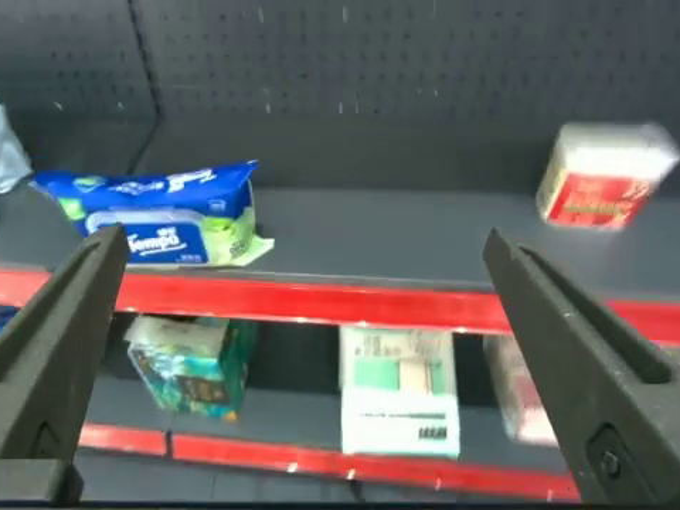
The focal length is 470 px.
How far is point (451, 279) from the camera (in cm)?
42.3
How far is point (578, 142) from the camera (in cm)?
42.1
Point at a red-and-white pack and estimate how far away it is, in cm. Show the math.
Position in the image: (612, 162)
Edge pixels: (609, 125), (609, 228)
Apparent size = 228 - 125 = 103 px
True size: about 9.8 cm
Distance from the camera = focal length * true size / apparent size = 470 * 9.8 / 103 = 44.7 cm
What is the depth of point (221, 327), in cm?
66.9
